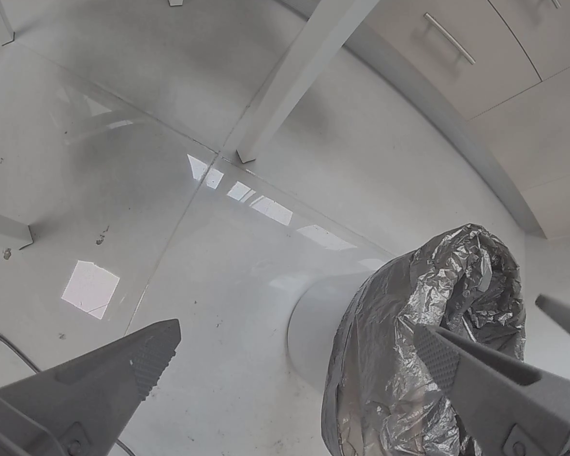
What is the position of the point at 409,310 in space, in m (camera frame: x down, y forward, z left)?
(0.054, 0.146, -0.079)

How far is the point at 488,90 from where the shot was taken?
0.428m

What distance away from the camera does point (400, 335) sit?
0.462ft

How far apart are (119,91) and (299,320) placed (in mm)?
442

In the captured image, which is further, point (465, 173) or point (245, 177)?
point (465, 173)

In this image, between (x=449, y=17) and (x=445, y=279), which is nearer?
(x=445, y=279)

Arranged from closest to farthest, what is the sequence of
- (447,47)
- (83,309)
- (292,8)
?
(83,309)
(447,47)
(292,8)

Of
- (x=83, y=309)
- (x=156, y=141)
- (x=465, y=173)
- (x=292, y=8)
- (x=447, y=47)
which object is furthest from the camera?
(x=465, y=173)

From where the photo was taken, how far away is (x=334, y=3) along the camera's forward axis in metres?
0.130

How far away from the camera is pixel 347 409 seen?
15.0 centimetres

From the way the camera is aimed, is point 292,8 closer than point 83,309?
No

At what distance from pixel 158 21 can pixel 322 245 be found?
510 millimetres

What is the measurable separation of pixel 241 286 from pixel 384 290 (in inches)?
8.61

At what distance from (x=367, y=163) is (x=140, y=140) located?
16.45 inches

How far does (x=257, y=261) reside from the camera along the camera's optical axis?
0.361 metres

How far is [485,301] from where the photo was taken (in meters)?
0.239

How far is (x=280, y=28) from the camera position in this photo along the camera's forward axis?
462 mm

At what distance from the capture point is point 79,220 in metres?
0.267

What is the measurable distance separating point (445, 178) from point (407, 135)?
17.5 centimetres

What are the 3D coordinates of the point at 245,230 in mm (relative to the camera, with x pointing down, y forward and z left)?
(4, 361, 56)

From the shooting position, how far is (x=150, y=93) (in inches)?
12.84

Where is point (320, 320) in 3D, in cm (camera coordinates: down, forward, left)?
(14.3, 37.7, -5.4)

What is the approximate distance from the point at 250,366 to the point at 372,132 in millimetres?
510
